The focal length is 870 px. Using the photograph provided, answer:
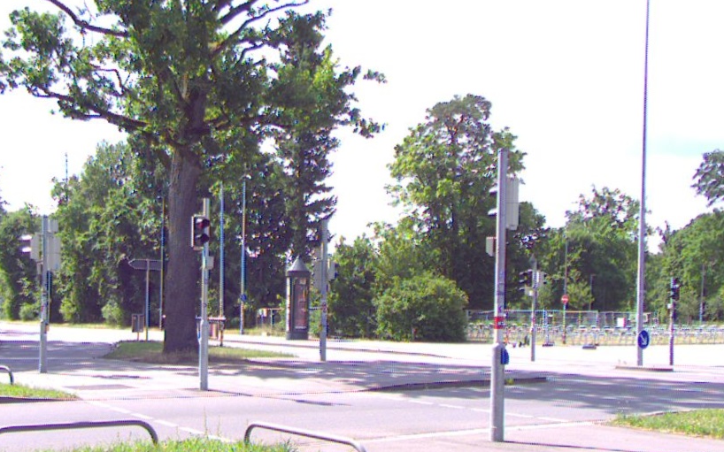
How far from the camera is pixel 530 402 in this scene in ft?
49.8

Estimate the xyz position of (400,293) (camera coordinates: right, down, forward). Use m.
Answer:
(2.31, 4.14, 57.02)

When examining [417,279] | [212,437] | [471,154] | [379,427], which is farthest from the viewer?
[471,154]

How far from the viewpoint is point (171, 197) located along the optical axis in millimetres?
24252

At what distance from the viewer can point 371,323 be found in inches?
2291

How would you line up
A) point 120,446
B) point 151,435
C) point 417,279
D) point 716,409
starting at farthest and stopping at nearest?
point 417,279, point 716,409, point 151,435, point 120,446

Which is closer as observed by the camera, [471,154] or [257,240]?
[257,240]

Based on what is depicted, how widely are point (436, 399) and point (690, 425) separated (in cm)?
400

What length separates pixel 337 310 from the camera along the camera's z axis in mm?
60874

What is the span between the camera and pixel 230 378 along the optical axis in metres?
17.2

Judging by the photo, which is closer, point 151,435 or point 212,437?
point 212,437

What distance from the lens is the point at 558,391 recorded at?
1730 centimetres

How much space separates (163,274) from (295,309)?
1337 inches

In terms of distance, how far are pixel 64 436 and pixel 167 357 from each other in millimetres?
13211

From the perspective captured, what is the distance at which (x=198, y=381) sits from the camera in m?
15.9

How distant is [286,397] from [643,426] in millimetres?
5481

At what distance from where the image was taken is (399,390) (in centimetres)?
1646

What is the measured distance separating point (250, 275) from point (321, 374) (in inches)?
2225

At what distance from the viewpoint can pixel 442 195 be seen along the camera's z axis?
83.1 metres

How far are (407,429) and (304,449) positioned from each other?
255cm

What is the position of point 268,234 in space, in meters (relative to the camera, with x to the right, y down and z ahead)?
(-7.88, 0.65, 73.78)

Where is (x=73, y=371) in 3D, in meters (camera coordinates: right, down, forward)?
(-6.03, 2.90, 17.47)

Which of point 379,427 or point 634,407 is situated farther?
point 634,407
